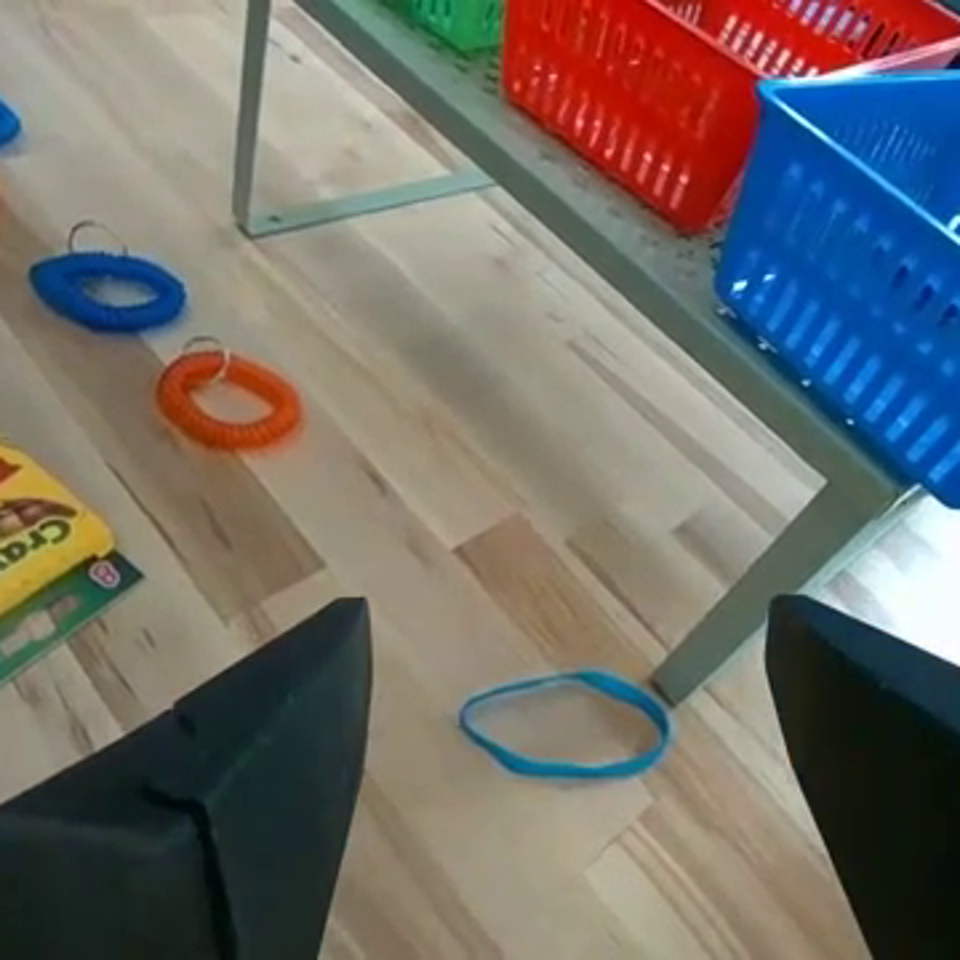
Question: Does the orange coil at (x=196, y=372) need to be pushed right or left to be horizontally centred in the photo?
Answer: right

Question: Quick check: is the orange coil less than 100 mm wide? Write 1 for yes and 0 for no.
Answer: 1

